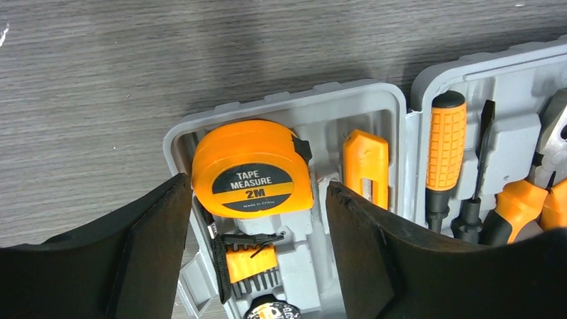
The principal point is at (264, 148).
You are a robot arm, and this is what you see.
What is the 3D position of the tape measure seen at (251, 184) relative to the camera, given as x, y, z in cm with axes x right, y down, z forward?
(-0.7, 1.7, 15.1)
